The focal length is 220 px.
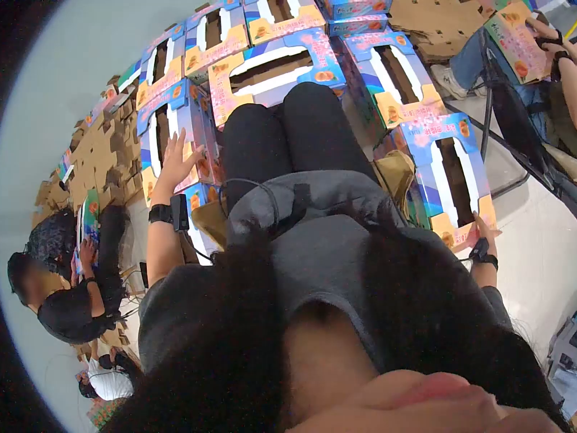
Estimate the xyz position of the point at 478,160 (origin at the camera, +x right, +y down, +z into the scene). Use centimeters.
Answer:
(54.8, -16.9, 45.3)

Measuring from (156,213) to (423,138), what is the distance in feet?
2.158

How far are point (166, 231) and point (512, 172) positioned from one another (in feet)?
5.026

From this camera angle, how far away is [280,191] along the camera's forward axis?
0.426m

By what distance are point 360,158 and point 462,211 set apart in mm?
354

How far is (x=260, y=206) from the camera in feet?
1.419

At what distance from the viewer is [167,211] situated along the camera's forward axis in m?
0.393

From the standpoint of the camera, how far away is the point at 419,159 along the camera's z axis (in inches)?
19.29

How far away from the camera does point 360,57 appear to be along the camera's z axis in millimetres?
578

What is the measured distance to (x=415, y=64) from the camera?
0.536 metres

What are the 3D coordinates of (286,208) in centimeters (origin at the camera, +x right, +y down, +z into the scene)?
(-0.5, -1.6, 44.0)

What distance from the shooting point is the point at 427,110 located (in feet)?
1.815

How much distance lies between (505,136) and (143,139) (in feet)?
4.312

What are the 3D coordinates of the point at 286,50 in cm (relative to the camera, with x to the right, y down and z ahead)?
(-2.8, -50.1, 53.5)

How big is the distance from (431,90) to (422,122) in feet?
0.701

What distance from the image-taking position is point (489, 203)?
458 millimetres

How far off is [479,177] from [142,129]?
1123 mm

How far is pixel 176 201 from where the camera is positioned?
15.20 inches
